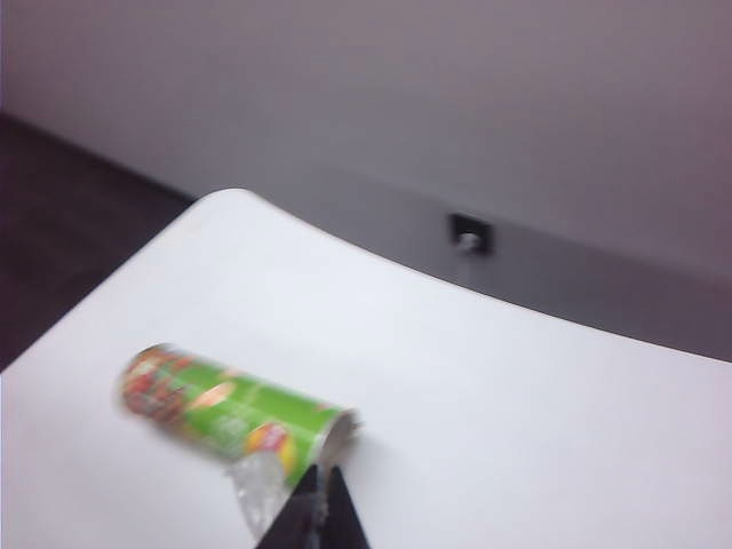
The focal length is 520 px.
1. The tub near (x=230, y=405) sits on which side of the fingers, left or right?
left
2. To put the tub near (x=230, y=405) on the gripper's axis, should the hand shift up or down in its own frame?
down
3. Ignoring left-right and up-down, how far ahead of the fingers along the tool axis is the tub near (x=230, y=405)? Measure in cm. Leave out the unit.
24.0
